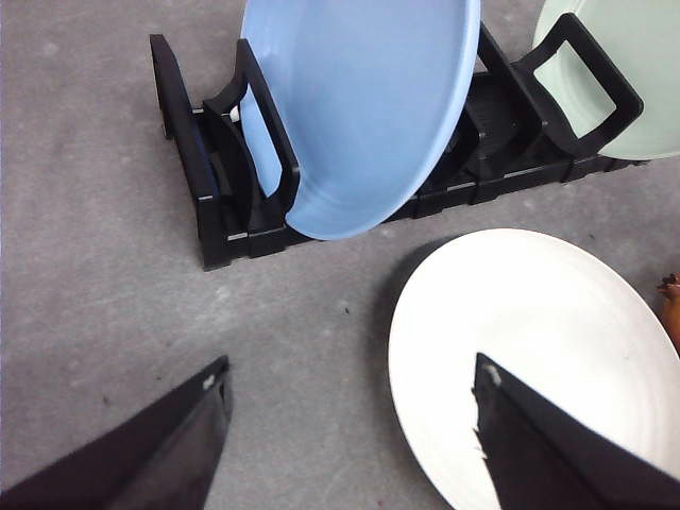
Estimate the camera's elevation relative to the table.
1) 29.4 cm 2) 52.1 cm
1)
